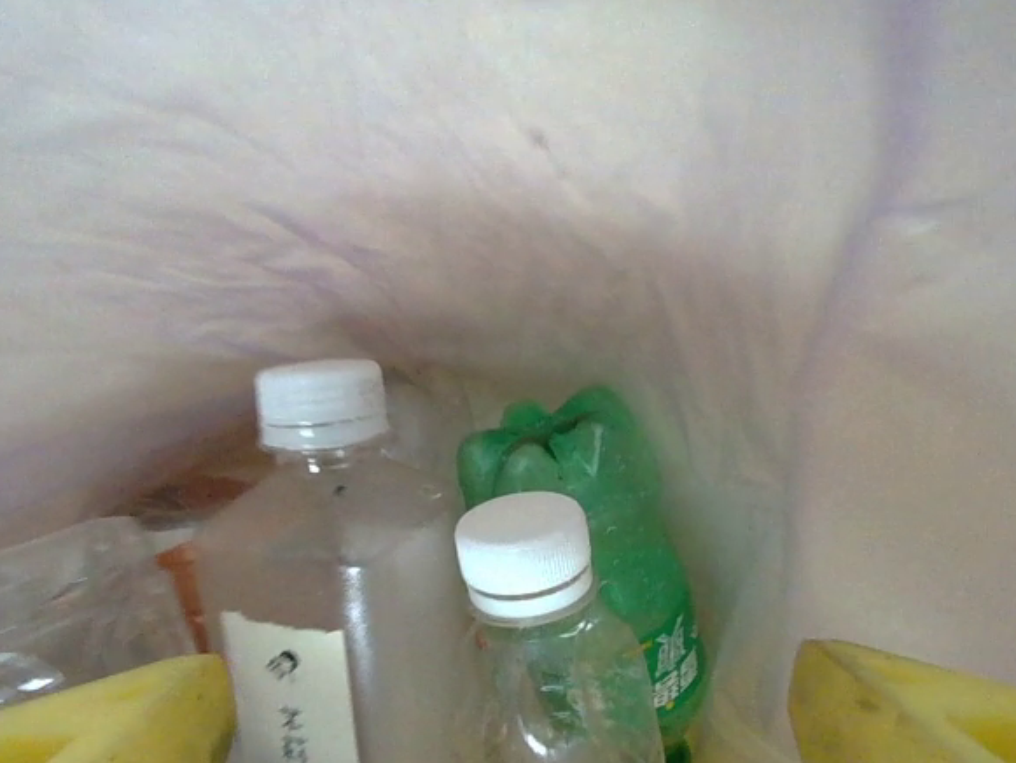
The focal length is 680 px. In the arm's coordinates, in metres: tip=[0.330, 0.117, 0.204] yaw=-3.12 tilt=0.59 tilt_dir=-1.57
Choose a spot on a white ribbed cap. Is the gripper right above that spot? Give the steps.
White ribbed cap: pixel (521, 543)
Going straight down, the gripper lands at: (505, 615)
Error right in the picture ~ 0.004 m
Error up in the picture ~ 0.017 m
Picture right, in the arm's axes = (cos(yaw), sin(yaw)) = (cos(-3.12), sin(-3.12)) = (-1.000, -0.022)
Picture up, in the arm's axes = (-sin(yaw), cos(yaw)) = (0.022, -1.000)
Move = error right * picture right + error up * picture up = 0.004 * (-1.000, -0.022) + 0.017 * (0.022, -1.000) = (-0.004, -0.017) m
Target = tip + move = (0.330, 0.117) + (-0.004, -0.017) = (0.326, 0.100) m
Distance to move = sqrt((-0.004)**2 + (-0.017)**2) = 0.017 m
Lined up (within 0.02 m)? 0.017 < 0.02, so yes
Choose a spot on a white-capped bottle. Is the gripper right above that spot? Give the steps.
White-capped bottle: pixel (556, 732)
Going straight down, the gripper lands at: (505, 615)
Error right in the picture ~ 0.012 m
Error up in the picture ~ -0.032 m
Picture right, in the arm's axes = (cos(yaw), sin(yaw)) = (cos(-3.12), sin(-3.12)) = (-1.000, -0.022)
Picture up, in the arm's axes = (-sin(yaw), cos(yaw)) = (0.022, -1.000)
Move = error right * picture right + error up * picture up = 0.012 * (-1.000, -0.022) + (-0.032) * (0.022, -1.000) = (-0.013, 0.032) m
Target = tip + move = (0.330, 0.117) + (-0.013, 0.032) = (0.317, 0.149) m
Distance to move = sqrt((-0.013)**2 + 0.032**2) = 0.035 m
Lined up (within 0.02 m)? 0.035 >= 0.02, so no
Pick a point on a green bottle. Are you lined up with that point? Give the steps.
Green bottle: pixel (588, 452)
Going straight down, the gripper lands at: (505, 615)
Error right in the picture ~ 0.026 m
Error up in the picture ~ 0.041 m
Picture right, in the arm's axes = (cos(yaw), sin(yaw)) = (cos(-3.12), sin(-3.12)) = (-1.000, -0.022)
Picture up, in the arm's axes = (-sin(yaw), cos(yaw)) = (0.022, -1.000)
Move = error right * picture right + error up * picture up = 0.026 * (-1.000, -0.022) + 0.041 * (0.022, -1.000) = (-0.025, -0.042) m
Target = tip + move = (0.330, 0.117) + (-0.025, -0.042) = (0.305, 0.075) m
Distance to move = sqrt((-0.025)**2 + (-0.042)**2) = 0.049 m
Lined up (within 0.02 m)? 0.049 >= 0.02, so no
